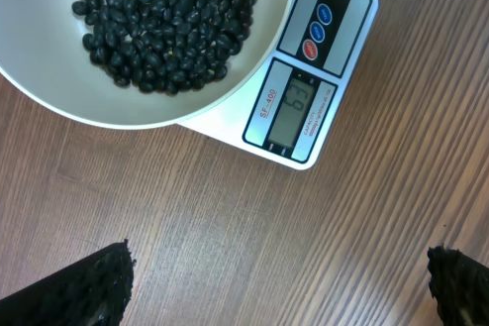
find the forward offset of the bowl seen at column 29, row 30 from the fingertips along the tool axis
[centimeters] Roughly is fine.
12 cm

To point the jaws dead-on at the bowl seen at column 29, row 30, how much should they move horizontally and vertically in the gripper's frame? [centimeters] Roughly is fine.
Left by 15 cm, then up by 5 cm

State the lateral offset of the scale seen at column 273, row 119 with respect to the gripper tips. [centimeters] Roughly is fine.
Left by 1 cm

